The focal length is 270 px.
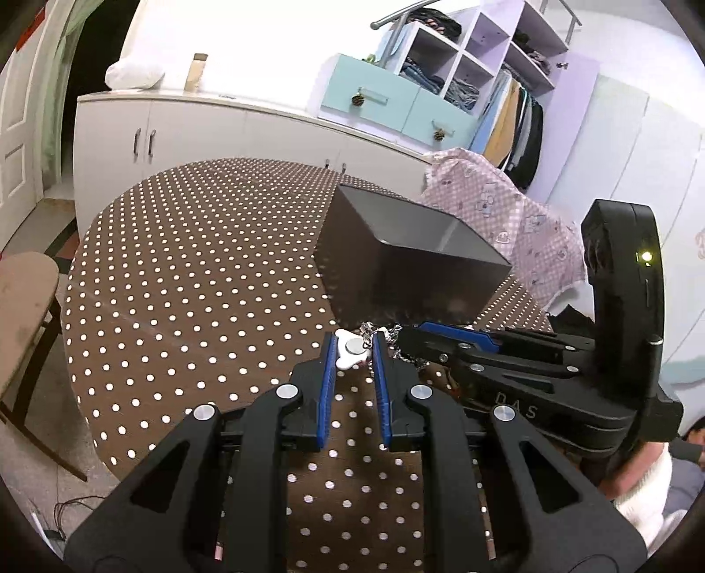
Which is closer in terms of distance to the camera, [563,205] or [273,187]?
[273,187]

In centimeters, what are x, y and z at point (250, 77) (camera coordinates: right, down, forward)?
(-50.8, -95.6, 100.9)

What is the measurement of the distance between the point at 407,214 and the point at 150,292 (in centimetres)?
19.3

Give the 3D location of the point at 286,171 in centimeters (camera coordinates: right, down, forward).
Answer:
(-11.0, -16.4, 41.4)

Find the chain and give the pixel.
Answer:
(388,333)

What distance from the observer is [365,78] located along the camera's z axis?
2.856ft

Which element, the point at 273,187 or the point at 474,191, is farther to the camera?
the point at 474,191

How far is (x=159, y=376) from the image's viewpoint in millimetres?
99

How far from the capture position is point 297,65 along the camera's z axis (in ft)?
3.41

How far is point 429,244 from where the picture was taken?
0.17 meters

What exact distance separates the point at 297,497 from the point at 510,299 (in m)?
0.34

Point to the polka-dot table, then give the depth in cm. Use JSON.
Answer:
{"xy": [198, 264], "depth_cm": 17.3}

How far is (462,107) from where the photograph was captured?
108.5 cm

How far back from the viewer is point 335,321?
18.2cm

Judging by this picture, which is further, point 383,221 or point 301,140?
point 301,140

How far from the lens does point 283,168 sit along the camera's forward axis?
1.384 feet

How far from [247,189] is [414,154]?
91.2 centimetres

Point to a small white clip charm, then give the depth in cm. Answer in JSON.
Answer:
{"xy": [350, 351], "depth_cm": 12.1}

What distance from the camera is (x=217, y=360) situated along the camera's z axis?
0.12 meters

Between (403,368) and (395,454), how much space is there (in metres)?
0.06
